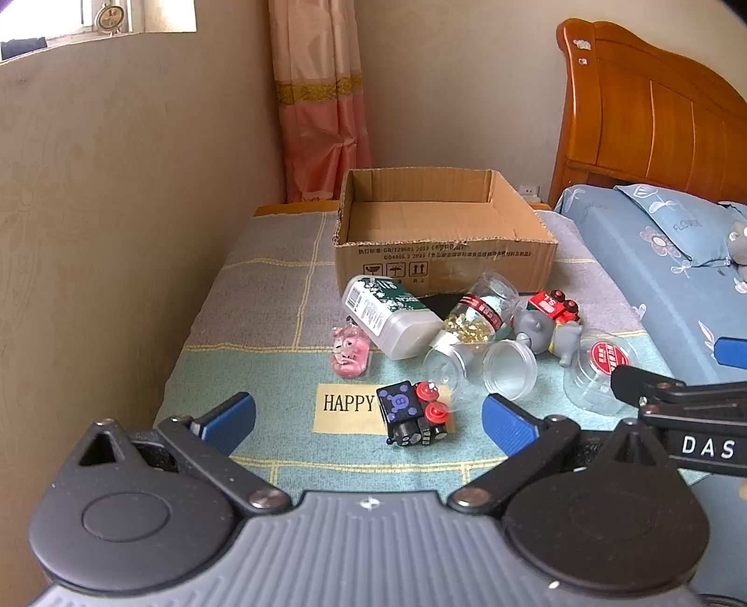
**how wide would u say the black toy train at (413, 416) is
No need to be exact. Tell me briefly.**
Somewhere near 0.05 m.

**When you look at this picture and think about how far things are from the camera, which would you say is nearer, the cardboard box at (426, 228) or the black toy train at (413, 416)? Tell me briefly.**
the black toy train

